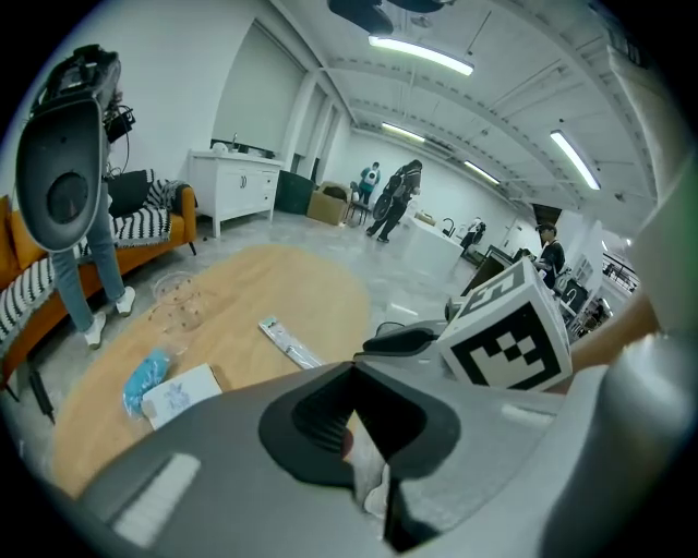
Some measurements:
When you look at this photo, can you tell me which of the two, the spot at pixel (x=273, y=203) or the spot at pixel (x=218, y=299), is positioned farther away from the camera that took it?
the spot at pixel (x=273, y=203)
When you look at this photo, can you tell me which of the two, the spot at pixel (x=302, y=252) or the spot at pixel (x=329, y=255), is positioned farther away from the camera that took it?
the spot at pixel (x=329, y=255)
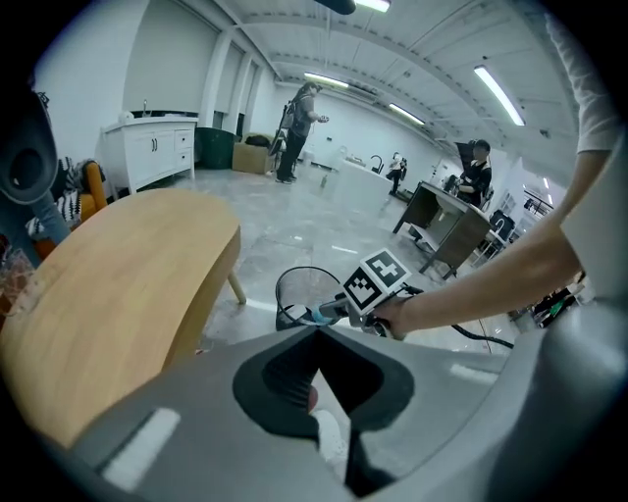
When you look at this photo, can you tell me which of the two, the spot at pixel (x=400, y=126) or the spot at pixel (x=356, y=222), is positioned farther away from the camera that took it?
the spot at pixel (x=400, y=126)
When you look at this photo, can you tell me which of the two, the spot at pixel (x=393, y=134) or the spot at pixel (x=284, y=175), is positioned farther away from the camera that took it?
the spot at pixel (x=393, y=134)
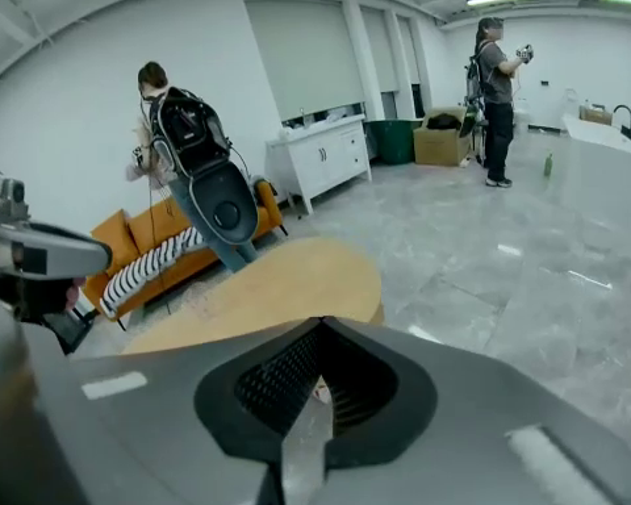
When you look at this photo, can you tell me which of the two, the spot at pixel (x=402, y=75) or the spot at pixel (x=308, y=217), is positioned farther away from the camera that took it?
the spot at pixel (x=402, y=75)
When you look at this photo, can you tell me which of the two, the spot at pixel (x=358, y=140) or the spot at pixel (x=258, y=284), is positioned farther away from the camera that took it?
the spot at pixel (x=358, y=140)
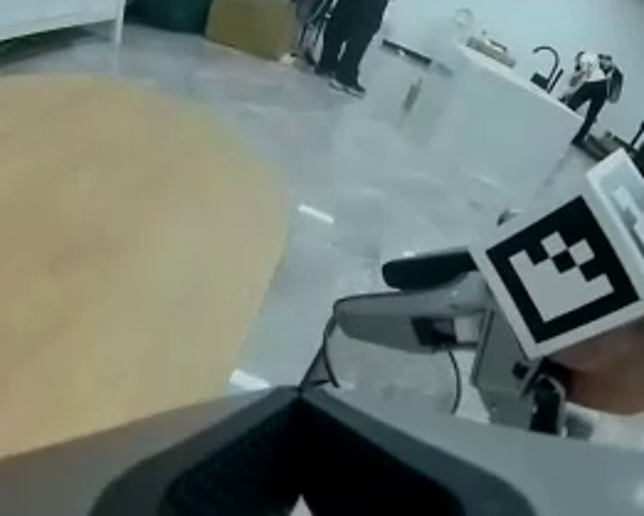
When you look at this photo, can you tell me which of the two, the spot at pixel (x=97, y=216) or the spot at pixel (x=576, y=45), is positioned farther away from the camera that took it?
the spot at pixel (x=576, y=45)
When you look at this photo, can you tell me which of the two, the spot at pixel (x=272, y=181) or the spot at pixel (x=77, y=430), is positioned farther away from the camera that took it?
the spot at pixel (x=272, y=181)
